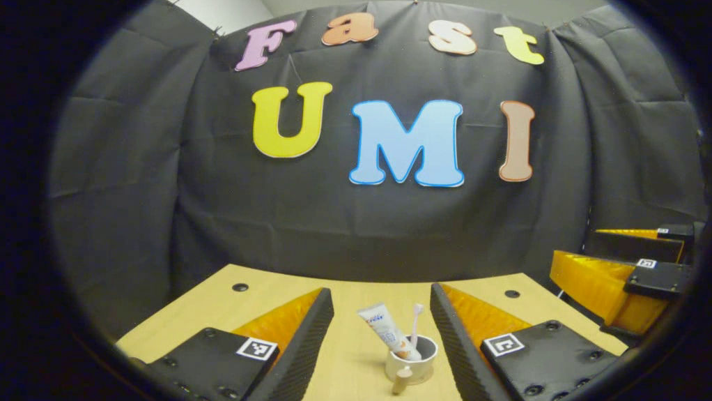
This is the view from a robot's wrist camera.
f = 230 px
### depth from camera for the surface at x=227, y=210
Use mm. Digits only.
780

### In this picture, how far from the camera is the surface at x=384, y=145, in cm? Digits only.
65.6

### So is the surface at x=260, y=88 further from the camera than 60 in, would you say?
No.

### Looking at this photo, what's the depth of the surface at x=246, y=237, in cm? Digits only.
79.5

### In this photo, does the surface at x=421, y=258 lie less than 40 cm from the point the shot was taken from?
No.

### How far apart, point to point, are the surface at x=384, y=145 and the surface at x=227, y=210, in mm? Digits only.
654

